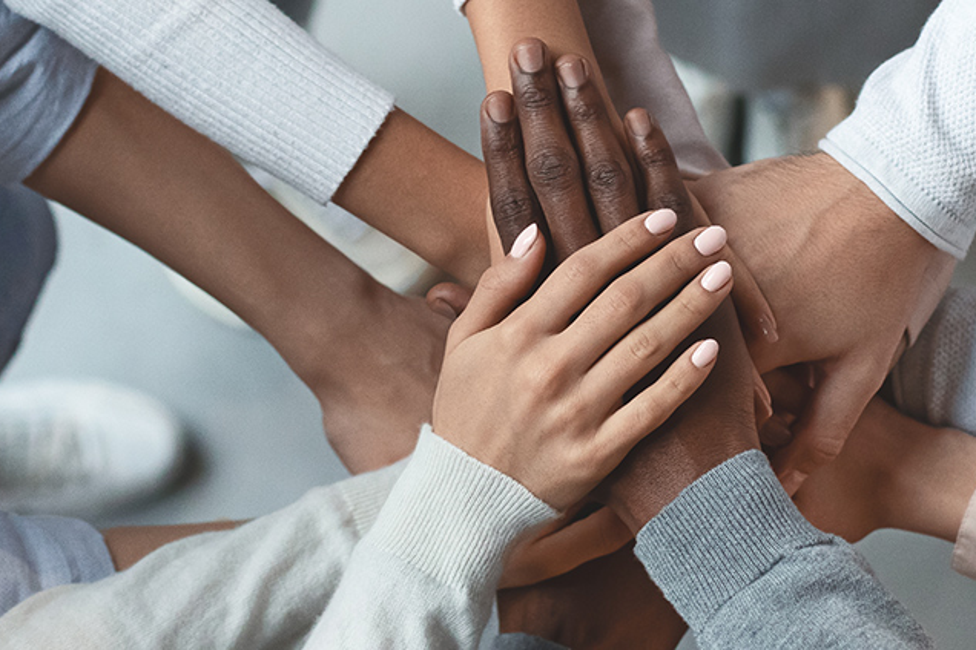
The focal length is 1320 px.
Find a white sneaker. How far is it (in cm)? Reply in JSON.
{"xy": [52, 445], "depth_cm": 107.3}
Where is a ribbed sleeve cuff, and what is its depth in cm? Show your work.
Pixel: (723, 537)
Edges: (659, 584), (781, 491)
Size in the image = √((781 - 659)² + (584 - 491)²) = 153 px
True size ≈ 7.2 cm
Depth = focal length · true size / size in the image = 1320 · 7.2 / 153 = 62.1 cm
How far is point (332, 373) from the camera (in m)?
0.85
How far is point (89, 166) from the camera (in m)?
0.78
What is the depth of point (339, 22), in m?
1.30
